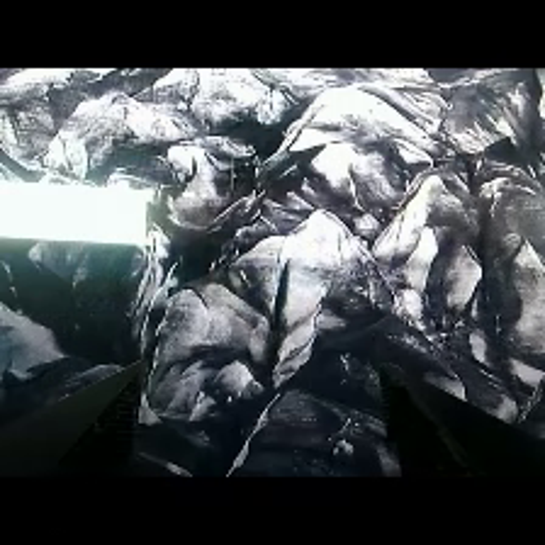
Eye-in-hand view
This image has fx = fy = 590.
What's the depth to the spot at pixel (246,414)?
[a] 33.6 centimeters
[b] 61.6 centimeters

[a] 33.6 centimeters

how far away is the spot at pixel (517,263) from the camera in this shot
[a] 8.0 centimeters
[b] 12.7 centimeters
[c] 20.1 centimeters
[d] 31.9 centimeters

[d] 31.9 centimeters

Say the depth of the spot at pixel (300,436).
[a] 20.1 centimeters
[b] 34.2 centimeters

[b] 34.2 centimeters

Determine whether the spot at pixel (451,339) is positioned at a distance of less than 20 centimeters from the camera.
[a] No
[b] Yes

[a] No

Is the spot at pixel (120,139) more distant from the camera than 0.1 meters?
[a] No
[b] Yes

[b] Yes

